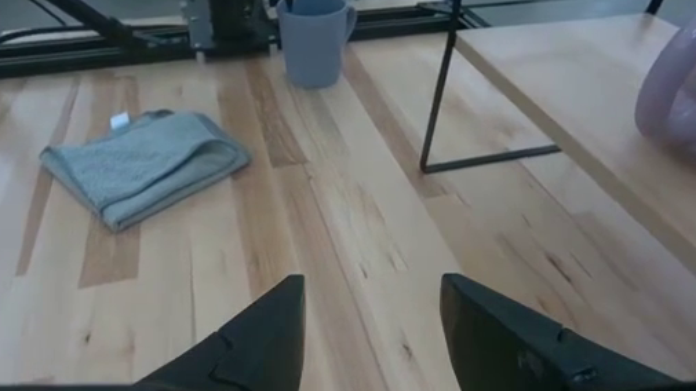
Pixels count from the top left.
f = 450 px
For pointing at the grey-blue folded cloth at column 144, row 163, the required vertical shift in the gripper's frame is down.
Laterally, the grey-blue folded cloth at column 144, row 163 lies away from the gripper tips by 20.1 centimeters left.
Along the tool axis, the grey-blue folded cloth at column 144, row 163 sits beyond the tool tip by 35.1 centimeters.
